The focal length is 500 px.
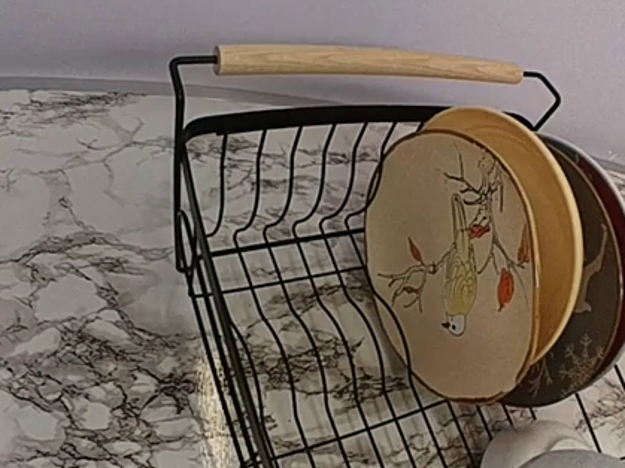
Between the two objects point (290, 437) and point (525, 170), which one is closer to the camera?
point (525, 170)

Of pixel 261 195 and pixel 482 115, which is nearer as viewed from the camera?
pixel 482 115

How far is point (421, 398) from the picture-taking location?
410 millimetres

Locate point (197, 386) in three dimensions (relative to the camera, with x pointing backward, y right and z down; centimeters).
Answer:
(-36.2, -8.7, 11.5)

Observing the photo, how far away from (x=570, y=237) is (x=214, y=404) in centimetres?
27.4

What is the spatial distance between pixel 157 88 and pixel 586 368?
487 mm

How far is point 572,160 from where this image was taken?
310mm

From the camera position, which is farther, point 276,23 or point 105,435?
point 276,23

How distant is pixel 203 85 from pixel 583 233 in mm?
419

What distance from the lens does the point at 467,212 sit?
337mm

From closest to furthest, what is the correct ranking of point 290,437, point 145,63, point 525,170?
point 525,170, point 290,437, point 145,63

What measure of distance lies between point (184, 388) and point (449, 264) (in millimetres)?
219

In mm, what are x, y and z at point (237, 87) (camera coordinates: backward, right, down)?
(-550, -83, -166)

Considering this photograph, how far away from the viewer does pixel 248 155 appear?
502 millimetres

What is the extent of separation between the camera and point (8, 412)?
0.306 m

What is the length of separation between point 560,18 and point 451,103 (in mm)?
181

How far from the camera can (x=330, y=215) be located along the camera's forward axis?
0.484 meters

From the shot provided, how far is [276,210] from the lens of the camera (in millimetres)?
474

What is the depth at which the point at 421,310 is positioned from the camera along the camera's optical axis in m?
0.393

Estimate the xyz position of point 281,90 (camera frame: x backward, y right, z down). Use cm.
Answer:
(-56.4, -3.6, -16.6)

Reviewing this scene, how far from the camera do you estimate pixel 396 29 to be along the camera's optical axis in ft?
1.706

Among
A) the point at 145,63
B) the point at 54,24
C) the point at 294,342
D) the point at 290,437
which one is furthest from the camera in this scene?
the point at 145,63

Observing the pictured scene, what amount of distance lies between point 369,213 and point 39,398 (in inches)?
11.98
